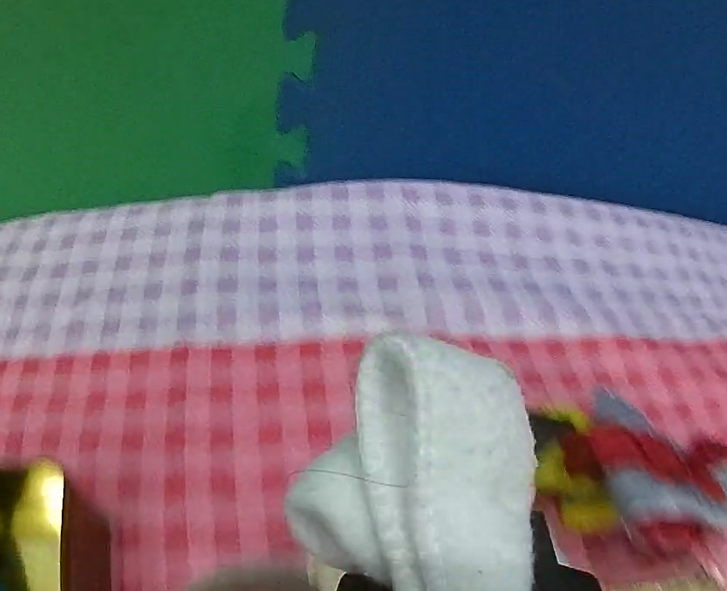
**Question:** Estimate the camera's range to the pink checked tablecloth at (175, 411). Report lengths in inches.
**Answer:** 10.4 inches from the camera.

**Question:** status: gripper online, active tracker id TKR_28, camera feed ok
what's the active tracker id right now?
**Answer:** the active tracker id is TKR_28.

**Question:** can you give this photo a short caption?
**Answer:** white fabric above a checked cloth

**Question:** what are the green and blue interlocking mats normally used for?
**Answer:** they're normally used to cover a floor with a soft, cushioned surface.

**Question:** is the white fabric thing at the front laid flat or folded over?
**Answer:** folded over

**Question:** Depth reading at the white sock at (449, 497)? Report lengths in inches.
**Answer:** Estimated at 3.5 inches.

